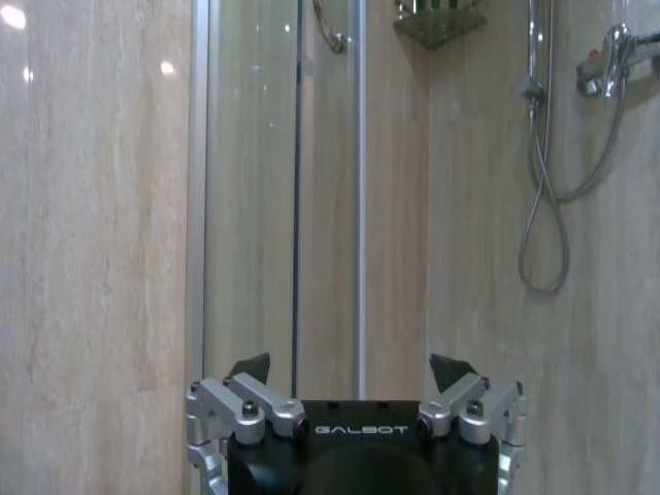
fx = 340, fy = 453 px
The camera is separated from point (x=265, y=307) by 0.856 metres.
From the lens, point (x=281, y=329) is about 0.882 metres away.
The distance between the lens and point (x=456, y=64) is 1.205 metres.
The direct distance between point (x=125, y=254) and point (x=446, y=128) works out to 1.056 metres.
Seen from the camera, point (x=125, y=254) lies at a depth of 0.667 metres.
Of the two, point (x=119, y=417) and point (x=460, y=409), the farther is point (x=119, y=417).
